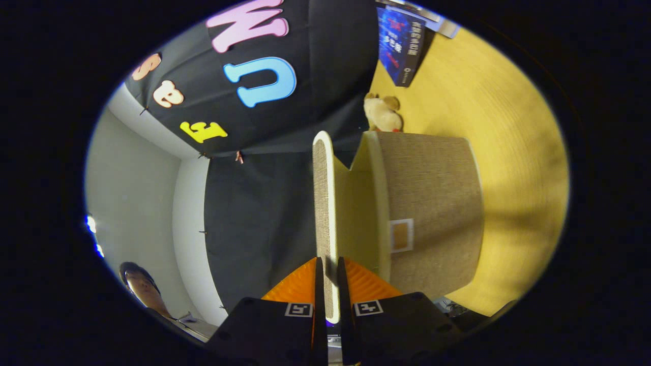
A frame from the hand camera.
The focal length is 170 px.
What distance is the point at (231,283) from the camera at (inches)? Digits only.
39.0
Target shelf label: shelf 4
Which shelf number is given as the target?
The target is shelf 4.
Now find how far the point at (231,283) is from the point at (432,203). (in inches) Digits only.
60.0
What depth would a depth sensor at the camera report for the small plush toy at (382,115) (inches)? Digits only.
17.1
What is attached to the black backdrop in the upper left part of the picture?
They are large colorful cut-out letters.
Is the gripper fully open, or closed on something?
Closed on something
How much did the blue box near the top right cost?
Can't tell from the photo
